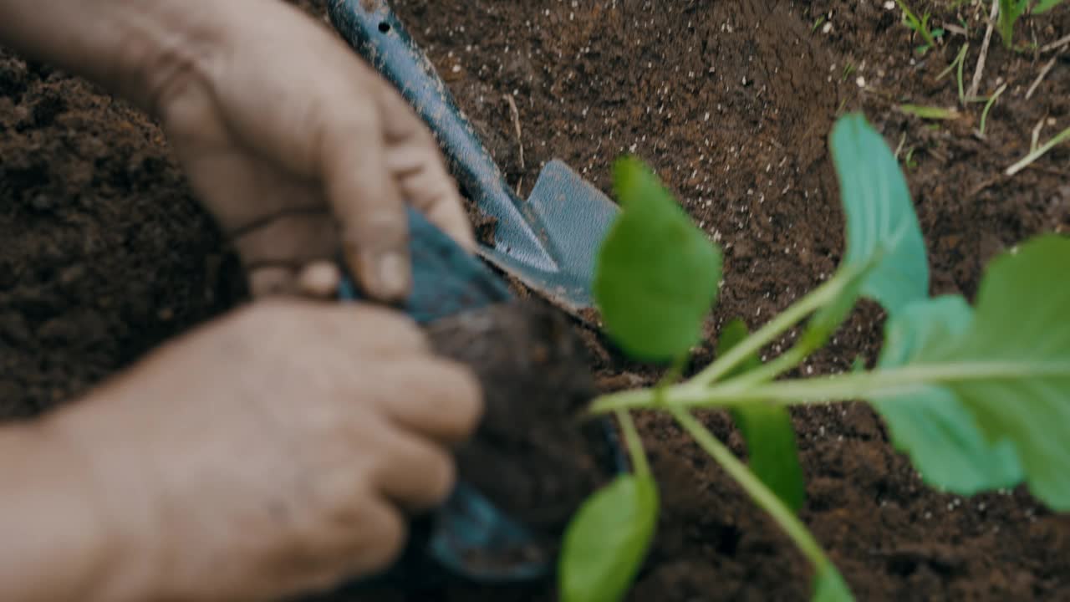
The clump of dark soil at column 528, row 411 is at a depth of 15.7 in.
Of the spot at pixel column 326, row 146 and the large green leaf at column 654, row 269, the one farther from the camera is the spot at pixel column 326, row 146.
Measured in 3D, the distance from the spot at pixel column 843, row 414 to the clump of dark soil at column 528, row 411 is 7.6 in.
